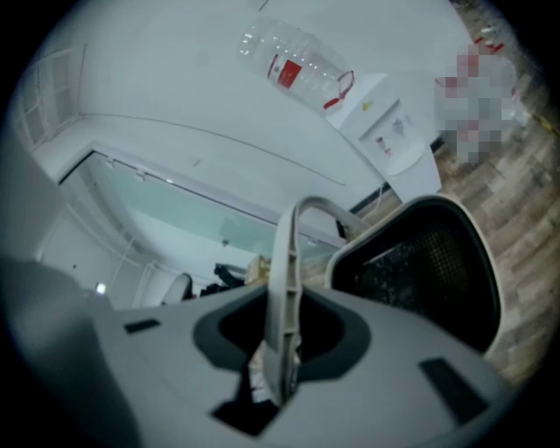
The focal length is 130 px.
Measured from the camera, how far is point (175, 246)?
2.083 metres

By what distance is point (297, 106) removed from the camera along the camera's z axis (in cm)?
55.3

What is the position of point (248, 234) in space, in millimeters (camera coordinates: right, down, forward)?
(-283, 112, 1135)

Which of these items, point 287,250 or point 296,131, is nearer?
point 287,250

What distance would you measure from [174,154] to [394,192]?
1.709m

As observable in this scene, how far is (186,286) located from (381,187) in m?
1.271

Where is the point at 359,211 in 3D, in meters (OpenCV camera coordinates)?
(0.720, -0.093, 1.117)

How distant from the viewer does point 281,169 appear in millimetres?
869

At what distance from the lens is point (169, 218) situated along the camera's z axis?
104.5 centimetres

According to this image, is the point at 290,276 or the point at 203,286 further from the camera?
the point at 203,286

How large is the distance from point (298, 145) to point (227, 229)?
867 millimetres

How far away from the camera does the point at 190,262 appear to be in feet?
8.411

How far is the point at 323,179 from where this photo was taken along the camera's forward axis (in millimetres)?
915

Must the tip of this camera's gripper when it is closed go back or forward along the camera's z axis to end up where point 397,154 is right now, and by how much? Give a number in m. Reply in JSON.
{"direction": "forward", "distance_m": 0.342}

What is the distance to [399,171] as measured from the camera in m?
0.517

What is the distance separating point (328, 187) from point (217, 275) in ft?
8.663

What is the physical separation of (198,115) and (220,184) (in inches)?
19.65

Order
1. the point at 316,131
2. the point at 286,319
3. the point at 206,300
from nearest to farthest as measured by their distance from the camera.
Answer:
1. the point at 206,300
2. the point at 286,319
3. the point at 316,131

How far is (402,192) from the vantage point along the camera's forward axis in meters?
0.618

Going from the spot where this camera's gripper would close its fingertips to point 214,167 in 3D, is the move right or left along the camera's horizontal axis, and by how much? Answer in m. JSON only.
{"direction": "left", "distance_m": 0.474}

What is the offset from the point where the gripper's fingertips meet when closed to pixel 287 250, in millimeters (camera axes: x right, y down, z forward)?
(12, -29, 0)

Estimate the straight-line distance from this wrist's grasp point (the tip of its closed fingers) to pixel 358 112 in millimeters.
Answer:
585

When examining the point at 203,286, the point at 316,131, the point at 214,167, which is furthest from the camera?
the point at 203,286

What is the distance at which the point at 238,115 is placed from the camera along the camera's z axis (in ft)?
1.960

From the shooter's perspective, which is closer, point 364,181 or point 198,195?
point 198,195

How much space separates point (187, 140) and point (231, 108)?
377 millimetres

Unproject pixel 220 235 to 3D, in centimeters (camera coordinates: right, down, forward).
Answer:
(-59.8, 14.2, 121.9)
